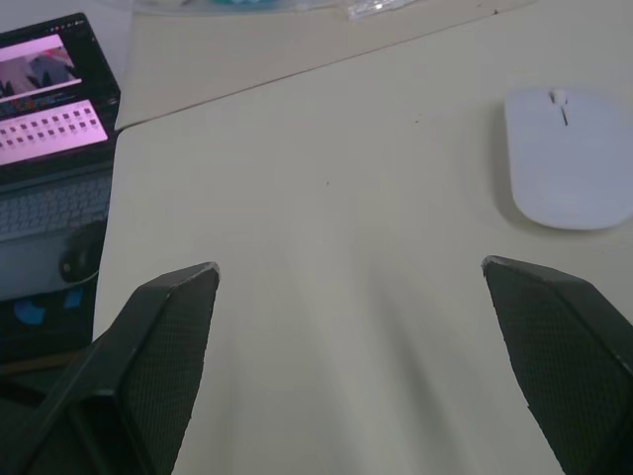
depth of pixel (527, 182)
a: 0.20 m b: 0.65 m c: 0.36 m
a
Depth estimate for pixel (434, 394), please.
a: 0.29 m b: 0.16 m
b
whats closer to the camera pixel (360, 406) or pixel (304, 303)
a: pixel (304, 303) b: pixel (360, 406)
b
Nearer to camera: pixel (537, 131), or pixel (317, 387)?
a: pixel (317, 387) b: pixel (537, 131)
a
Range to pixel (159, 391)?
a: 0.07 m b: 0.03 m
a
